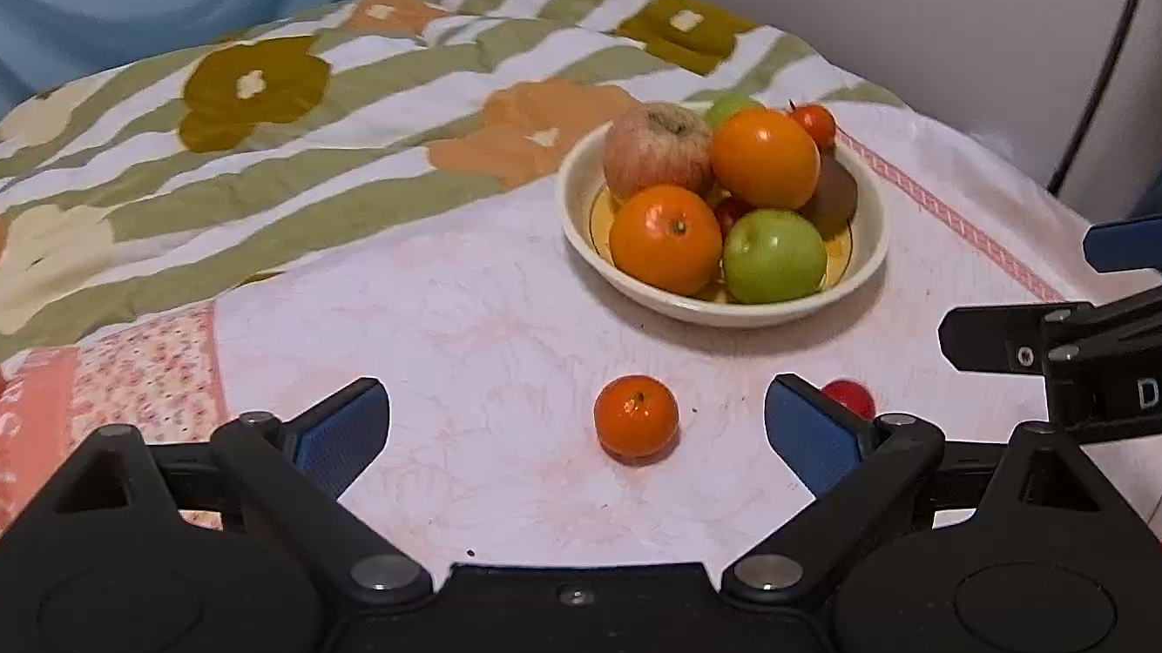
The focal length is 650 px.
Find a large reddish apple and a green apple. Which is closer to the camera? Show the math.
Large reddish apple: at (658, 142), depth ~ 35.1 cm
Green apple: at (774, 252), depth ~ 30.9 cm
Compare the depths: 30.9 < 35.1
Closer: green apple
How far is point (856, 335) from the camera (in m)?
0.326
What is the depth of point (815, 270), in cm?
31.0
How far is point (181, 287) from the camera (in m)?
0.643
